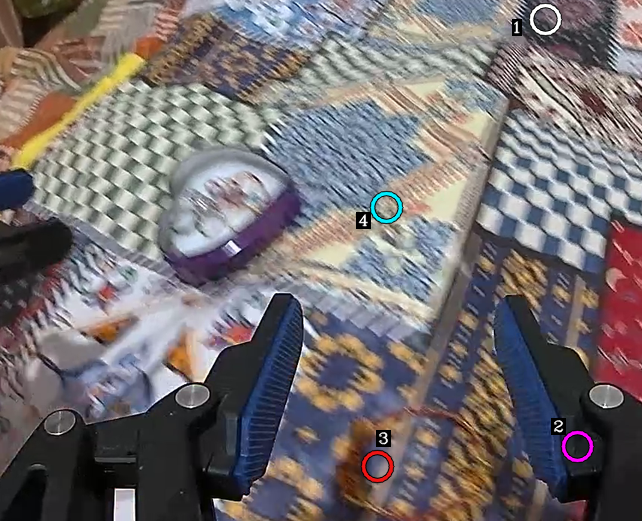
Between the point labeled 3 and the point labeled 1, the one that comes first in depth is the point labeled 3.
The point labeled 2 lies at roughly 66mm from the camera.
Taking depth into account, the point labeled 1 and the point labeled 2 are 632mm apart.
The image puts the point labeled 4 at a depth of 284mm.
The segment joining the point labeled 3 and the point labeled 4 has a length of 156mm.
